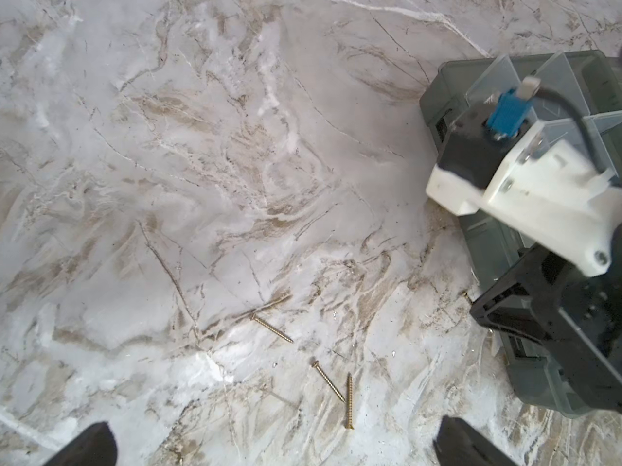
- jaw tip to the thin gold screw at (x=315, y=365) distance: 0.18 meters.
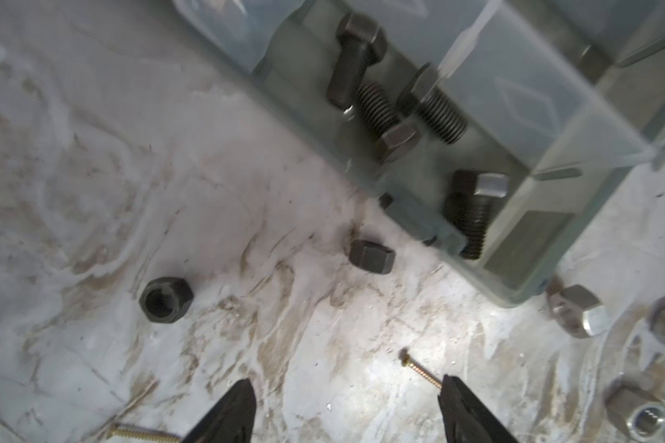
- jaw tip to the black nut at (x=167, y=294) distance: 0.11 meters.
